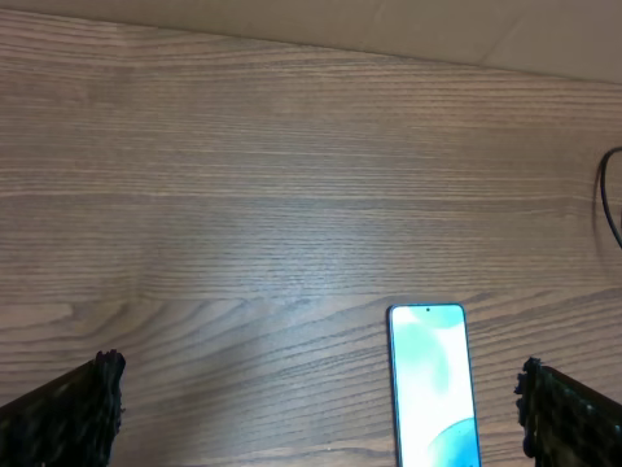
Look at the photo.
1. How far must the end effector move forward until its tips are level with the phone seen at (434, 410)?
0.191m
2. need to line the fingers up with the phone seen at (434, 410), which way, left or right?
right
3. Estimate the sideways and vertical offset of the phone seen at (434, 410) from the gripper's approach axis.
right by 0.096m and down by 0.228m
